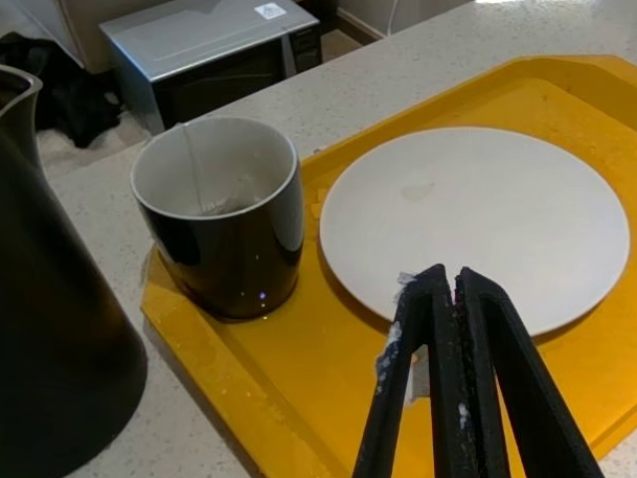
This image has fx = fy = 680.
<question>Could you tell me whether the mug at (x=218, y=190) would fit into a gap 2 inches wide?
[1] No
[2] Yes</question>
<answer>1</answer>
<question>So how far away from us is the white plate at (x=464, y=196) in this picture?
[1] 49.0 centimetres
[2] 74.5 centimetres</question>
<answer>1</answer>
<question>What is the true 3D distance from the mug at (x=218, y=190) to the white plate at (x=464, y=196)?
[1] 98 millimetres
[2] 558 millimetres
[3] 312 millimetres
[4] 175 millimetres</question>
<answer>4</answer>
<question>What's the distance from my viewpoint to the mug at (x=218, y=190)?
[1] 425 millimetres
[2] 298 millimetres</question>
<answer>1</answer>
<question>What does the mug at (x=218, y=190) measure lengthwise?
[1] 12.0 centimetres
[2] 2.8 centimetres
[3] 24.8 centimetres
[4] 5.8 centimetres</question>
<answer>1</answer>
